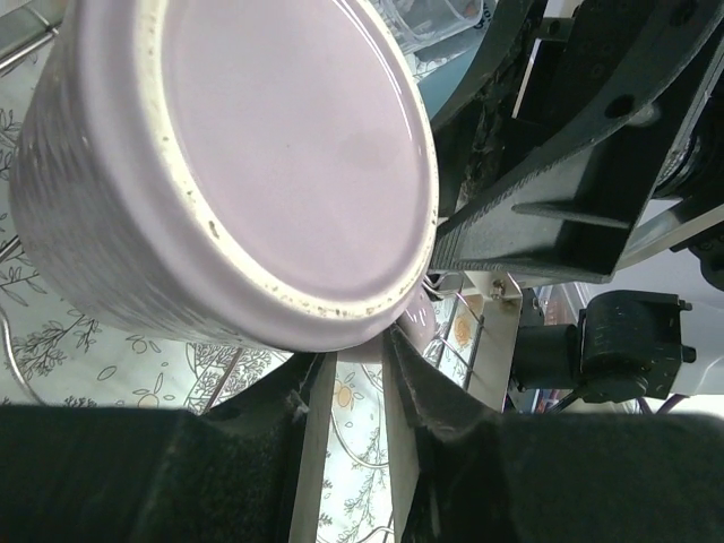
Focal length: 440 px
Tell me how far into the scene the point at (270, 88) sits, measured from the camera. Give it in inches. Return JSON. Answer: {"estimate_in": 4.4}
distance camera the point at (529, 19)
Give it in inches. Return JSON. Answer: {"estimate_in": 7.4}
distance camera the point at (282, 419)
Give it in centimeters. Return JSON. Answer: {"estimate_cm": 7.1}
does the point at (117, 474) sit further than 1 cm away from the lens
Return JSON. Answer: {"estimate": true}
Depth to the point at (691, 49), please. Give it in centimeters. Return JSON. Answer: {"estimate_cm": 13.4}
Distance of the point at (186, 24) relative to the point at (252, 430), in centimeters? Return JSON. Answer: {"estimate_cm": 8.9}
